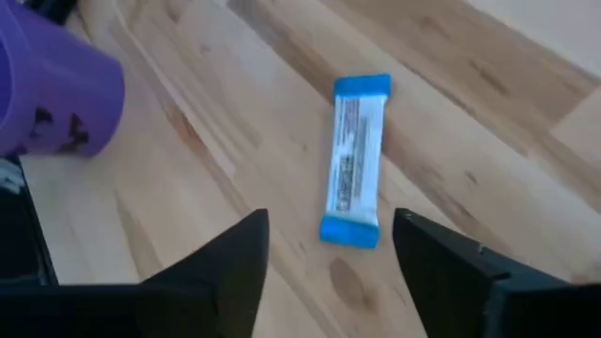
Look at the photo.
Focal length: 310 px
where's the purple bucket at (x=61, y=79) from the tool tip, lateral vertical and depth
(Unit: millimeters) Answer: The purple bucket at (x=61, y=79) is 208 mm left, 38 mm up and 157 mm forward.
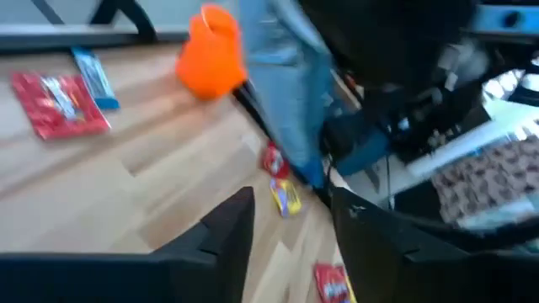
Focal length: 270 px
where's the orange bucket at (x=210, y=68) from the tool tip, lateral vertical and depth
(Unit: millimeters) Answer: The orange bucket at (x=210, y=68) is 116 mm left, 33 mm up and 399 mm forward.
